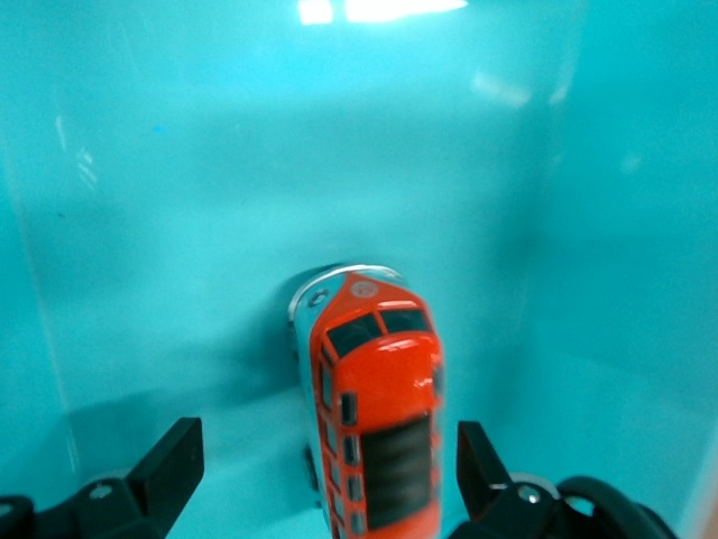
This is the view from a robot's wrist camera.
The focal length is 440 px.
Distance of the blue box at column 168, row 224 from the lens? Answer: 14.3cm
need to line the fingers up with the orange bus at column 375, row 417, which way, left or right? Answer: right
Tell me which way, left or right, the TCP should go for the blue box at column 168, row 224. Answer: left
